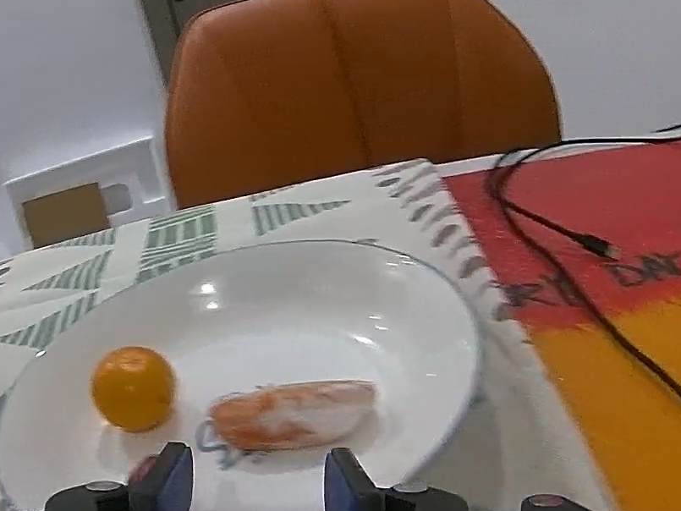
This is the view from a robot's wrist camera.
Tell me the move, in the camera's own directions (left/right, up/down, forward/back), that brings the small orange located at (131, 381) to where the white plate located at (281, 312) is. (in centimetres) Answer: 6.7 cm right, 3.0 cm up, 4.8 cm forward
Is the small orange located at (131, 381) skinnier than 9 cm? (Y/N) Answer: Y
